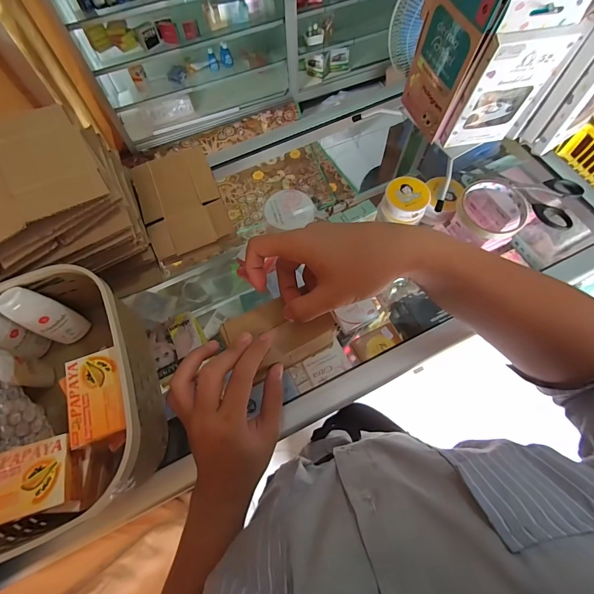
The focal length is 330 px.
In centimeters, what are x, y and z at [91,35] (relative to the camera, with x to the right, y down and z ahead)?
(-85.7, -109.1, 129.1)

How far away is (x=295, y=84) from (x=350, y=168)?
530 millimetres

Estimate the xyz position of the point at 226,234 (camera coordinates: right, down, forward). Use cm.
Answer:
(-9.1, -8.1, 41.6)

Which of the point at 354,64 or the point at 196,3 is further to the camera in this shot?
the point at 354,64

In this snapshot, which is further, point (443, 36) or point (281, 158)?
point (281, 158)

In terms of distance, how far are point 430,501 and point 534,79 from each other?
366mm

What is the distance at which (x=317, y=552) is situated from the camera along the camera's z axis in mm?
222

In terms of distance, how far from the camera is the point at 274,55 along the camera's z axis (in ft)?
6.390

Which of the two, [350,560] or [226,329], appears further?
[226,329]

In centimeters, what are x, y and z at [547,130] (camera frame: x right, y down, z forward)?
(25.6, -17.2, 33.7)

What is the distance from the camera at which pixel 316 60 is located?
5.621ft

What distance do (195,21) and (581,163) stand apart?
152.9 cm

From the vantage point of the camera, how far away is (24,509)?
0.264 meters

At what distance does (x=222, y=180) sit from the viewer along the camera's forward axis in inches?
65.86

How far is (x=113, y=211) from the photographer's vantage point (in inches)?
13.35

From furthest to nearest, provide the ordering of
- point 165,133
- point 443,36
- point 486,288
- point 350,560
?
point 165,133 > point 443,36 > point 486,288 > point 350,560

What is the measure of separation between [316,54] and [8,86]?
1591 millimetres

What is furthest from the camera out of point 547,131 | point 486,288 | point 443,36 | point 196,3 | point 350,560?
point 196,3

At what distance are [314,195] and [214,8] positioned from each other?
36.29 inches

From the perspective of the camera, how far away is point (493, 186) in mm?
444

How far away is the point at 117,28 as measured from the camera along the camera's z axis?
4.243 feet

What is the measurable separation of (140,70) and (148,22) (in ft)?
0.690

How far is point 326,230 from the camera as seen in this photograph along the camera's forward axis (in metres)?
0.252
